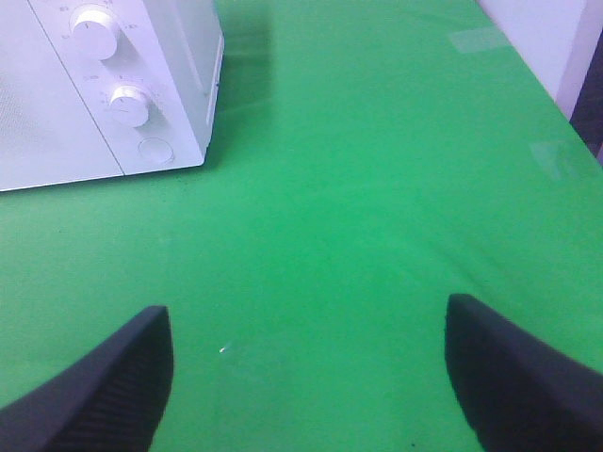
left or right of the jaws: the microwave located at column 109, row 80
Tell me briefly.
Should be left.
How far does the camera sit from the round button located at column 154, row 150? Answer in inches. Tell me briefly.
Roughly 19.9 in from the viewpoint.
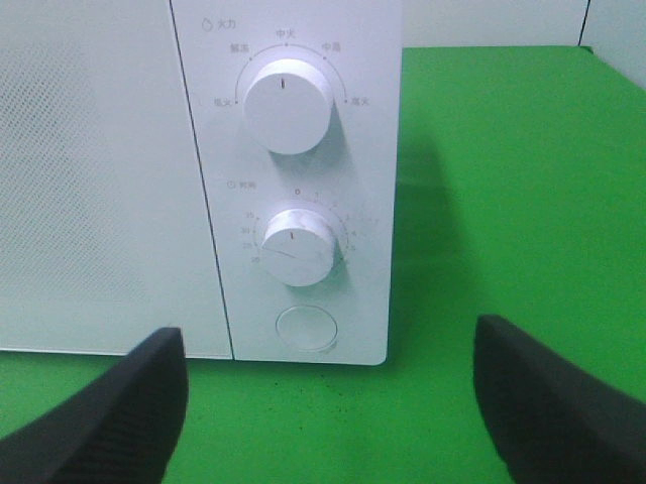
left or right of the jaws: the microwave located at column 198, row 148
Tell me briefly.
Should be left.
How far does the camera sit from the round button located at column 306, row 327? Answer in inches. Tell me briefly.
Roughly 11.4 in from the viewpoint.
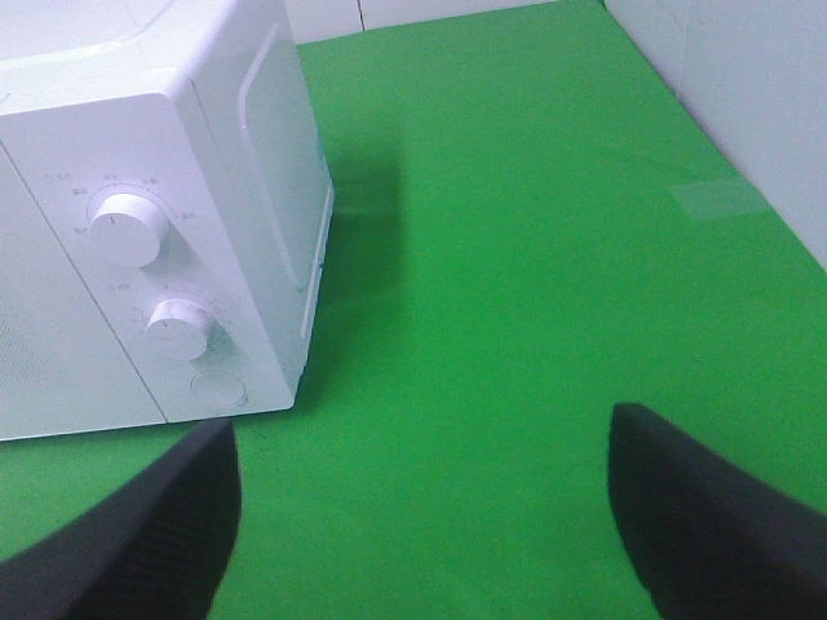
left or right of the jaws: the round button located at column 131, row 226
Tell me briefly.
Should be left.
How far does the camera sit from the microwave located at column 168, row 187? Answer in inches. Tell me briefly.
Roughly 13.3 in from the viewpoint.
